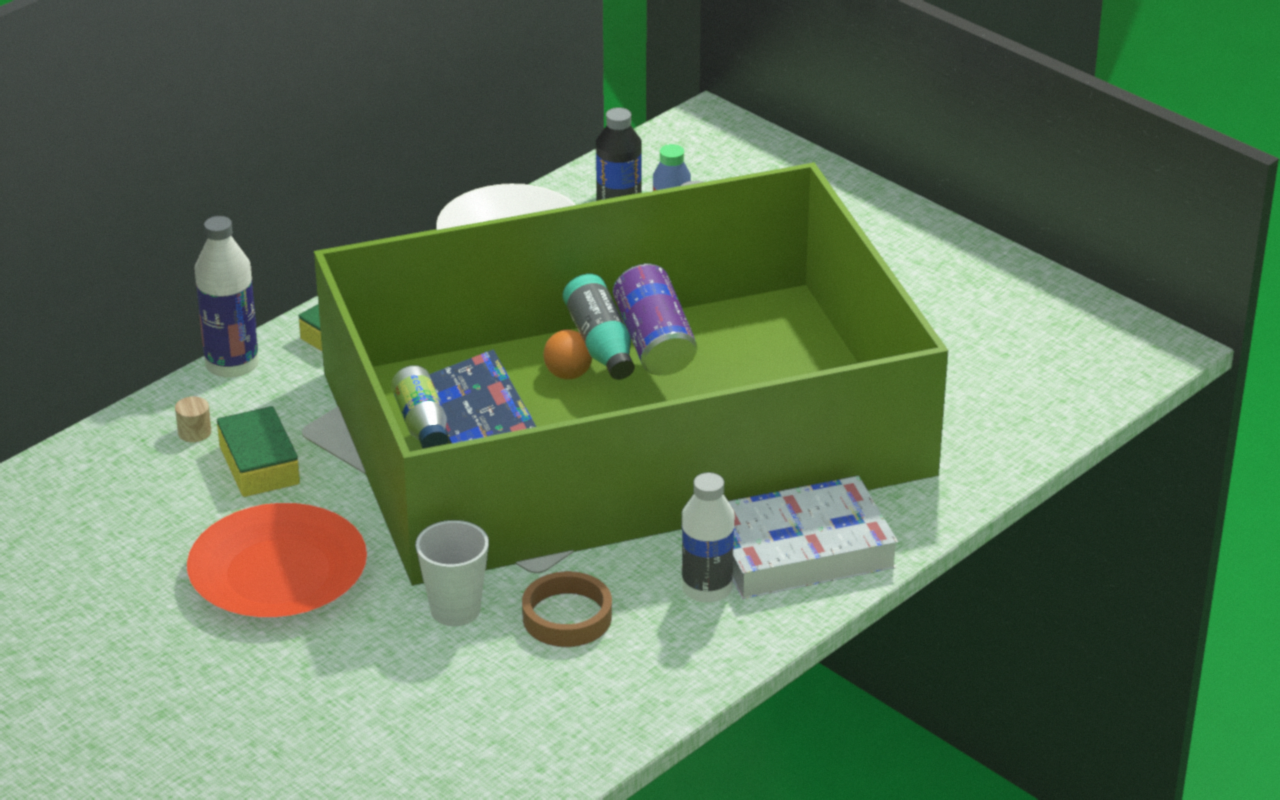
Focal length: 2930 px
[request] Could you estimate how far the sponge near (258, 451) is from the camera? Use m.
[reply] 3.21
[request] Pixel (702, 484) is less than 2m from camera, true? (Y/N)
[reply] N
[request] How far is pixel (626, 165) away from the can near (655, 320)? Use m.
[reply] 0.40
